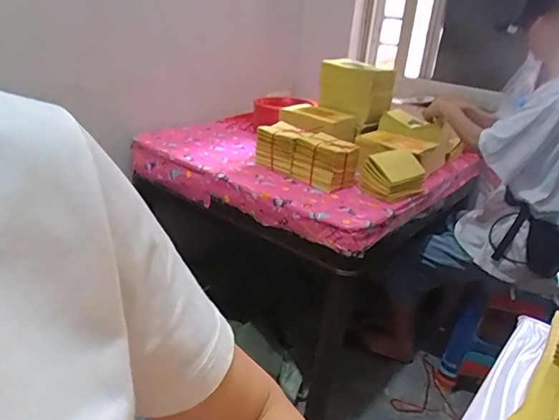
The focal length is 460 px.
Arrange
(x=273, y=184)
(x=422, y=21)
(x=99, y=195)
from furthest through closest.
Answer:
(x=422, y=21) > (x=273, y=184) > (x=99, y=195)

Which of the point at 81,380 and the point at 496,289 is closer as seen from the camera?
the point at 81,380

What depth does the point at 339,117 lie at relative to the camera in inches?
63.75

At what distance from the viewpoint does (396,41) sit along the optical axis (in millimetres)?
2221

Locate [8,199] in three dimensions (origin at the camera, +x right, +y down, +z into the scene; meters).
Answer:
(-0.100, -0.004, 0.170)

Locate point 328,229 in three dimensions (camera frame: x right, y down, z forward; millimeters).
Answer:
(132, 53, 1233)

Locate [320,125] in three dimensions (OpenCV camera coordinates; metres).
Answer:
(0.142, -0.296, 1.607)

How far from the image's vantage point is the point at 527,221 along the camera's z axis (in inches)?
56.01

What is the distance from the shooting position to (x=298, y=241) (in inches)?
52.65

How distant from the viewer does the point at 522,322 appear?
749 millimetres

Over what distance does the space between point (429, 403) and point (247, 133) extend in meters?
1.291

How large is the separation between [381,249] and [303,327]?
1.510ft

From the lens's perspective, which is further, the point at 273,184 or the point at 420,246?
the point at 420,246

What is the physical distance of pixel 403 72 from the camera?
85.40 inches

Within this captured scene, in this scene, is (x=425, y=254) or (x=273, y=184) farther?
(x=425, y=254)

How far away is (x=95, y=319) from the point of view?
0.615 ft

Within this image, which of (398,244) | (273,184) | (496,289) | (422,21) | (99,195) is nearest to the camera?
(99,195)

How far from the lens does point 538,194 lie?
1423 millimetres

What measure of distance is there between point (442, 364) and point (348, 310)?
592 mm

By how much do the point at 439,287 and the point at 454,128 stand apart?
61.5 cm

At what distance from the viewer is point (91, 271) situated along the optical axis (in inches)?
7.46

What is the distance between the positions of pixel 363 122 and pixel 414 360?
1.040 metres

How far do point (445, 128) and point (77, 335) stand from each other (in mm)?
1663
